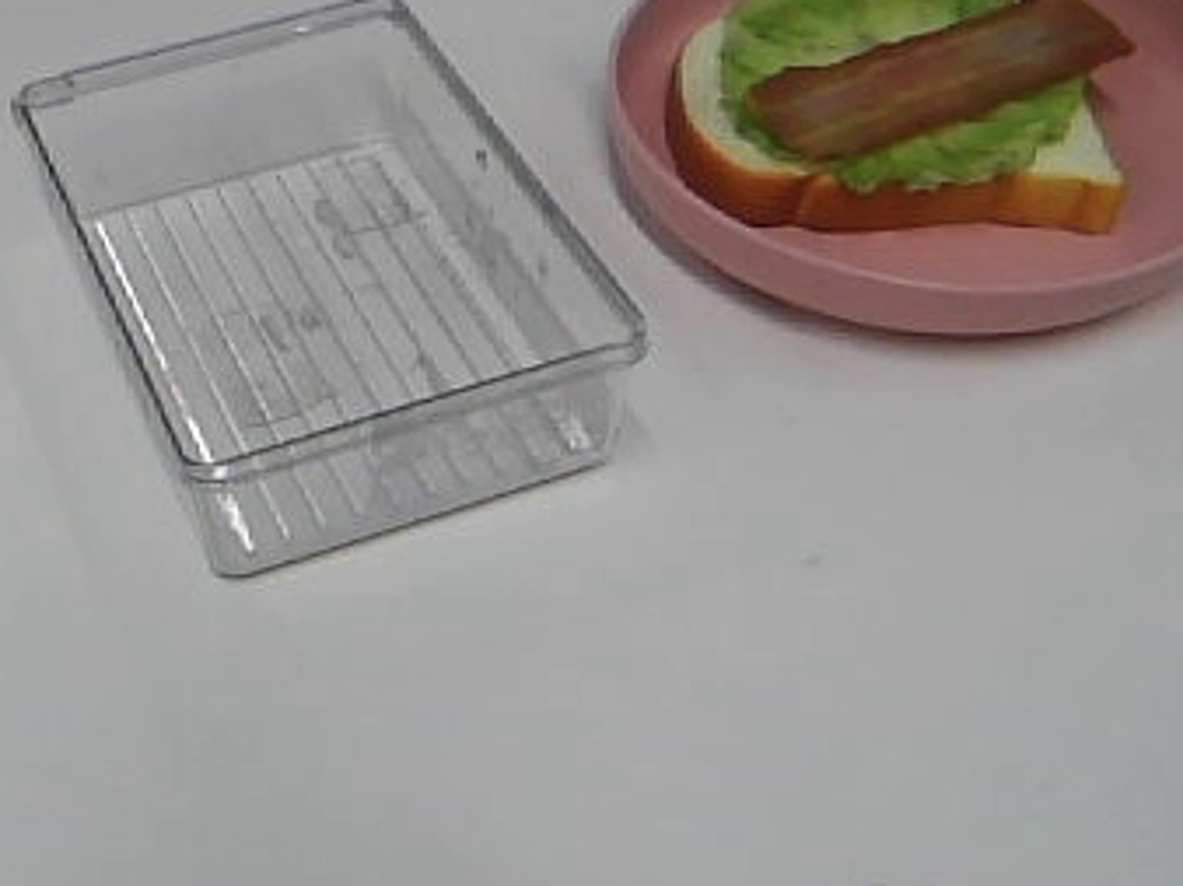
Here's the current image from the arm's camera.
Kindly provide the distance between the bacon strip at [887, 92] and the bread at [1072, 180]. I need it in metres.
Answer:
Approximately 0.063 m.
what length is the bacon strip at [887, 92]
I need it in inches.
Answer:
Approximately 4.8 in.
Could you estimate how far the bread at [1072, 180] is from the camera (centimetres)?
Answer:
Approximately 53.9 cm.
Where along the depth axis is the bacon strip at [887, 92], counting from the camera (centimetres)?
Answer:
Approximately 55.6 cm.
